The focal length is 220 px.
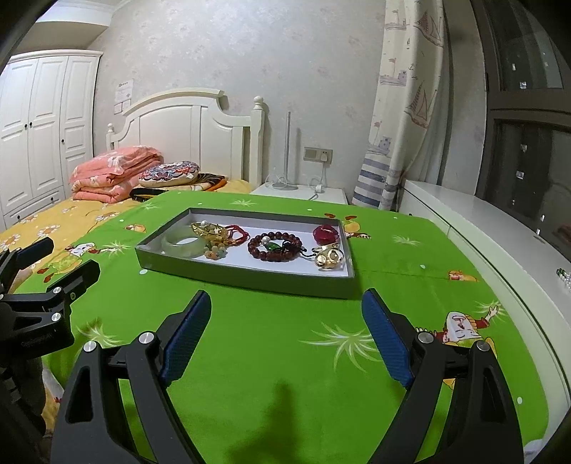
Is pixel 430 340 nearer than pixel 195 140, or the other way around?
pixel 430 340

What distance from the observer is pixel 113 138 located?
1390 mm

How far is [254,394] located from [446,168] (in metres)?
0.991

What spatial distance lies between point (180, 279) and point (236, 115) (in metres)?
1.297

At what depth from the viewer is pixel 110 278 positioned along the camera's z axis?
0.762 feet

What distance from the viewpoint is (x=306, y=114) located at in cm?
117.0

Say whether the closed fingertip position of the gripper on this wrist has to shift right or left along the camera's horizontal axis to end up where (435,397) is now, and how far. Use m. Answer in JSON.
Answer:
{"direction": "right", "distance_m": 0.042}

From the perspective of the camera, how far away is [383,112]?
0.845m

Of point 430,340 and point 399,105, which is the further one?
point 399,105

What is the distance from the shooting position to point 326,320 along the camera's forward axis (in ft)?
0.698

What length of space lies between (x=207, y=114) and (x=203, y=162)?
1.088 ft

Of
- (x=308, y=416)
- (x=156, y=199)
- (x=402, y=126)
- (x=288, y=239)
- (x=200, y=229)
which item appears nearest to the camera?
(x=308, y=416)

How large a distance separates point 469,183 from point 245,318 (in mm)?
1040

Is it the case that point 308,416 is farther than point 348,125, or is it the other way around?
point 348,125

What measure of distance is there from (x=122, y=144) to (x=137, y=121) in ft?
0.920

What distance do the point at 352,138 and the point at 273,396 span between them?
52.10 inches

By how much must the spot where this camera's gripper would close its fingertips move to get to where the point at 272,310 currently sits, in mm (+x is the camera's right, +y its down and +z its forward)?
(-16, 42, 94)

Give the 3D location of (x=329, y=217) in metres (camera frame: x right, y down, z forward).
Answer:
(0.092, -0.041, 0.476)

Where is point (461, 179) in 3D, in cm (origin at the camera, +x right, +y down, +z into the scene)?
(76.2, -24.5, 71.4)

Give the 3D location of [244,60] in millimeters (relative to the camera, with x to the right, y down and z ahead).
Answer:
(-270, -1121, 1057)

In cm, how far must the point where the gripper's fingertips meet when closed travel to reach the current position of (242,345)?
9.0

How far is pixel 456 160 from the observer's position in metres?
0.687

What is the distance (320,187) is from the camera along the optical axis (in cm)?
117.6

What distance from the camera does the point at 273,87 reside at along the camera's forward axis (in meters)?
1.122

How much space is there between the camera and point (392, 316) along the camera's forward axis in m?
0.084

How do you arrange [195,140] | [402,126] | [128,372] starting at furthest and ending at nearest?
[195,140]
[402,126]
[128,372]

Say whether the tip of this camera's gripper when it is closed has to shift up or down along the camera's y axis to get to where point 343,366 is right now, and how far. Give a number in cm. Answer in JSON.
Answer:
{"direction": "down", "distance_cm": 7.6}
